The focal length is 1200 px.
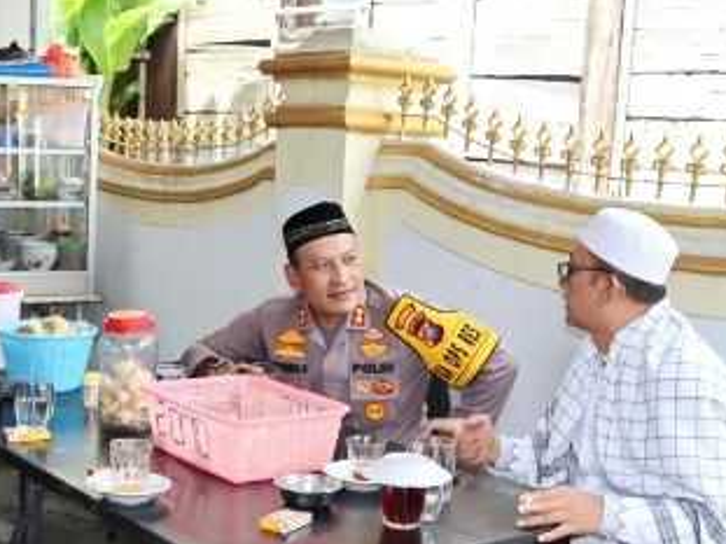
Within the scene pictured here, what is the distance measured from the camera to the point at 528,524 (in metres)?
2.31

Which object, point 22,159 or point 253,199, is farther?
point 22,159

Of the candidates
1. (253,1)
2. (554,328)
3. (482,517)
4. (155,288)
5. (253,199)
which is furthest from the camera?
(253,1)

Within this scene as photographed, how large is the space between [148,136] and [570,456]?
370 centimetres

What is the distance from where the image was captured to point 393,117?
4.20 metres

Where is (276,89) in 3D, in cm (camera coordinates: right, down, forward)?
(-51, -107, 710)

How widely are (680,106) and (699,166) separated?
6.88 ft

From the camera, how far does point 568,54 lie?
18.8ft

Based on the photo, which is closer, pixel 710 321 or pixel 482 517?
pixel 482 517

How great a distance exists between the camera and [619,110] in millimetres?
5532

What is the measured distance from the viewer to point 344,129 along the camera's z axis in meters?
4.10

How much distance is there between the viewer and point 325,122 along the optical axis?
164 inches

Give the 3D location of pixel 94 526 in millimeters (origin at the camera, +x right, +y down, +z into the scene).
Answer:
(-1062, 1012, 4663)

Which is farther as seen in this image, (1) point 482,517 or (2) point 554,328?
(2) point 554,328

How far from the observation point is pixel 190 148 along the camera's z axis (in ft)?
18.5

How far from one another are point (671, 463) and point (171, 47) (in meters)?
6.36

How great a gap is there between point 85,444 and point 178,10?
589 cm

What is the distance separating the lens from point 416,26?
21.1 ft

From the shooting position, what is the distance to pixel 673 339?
102 inches

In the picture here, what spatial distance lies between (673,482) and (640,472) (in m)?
0.08

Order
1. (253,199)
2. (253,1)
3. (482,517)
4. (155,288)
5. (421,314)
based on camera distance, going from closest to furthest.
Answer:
(482,517) → (421,314) → (253,199) → (155,288) → (253,1)

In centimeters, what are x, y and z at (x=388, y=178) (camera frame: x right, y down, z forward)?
(8, -32, 416)

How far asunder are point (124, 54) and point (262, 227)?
3639mm
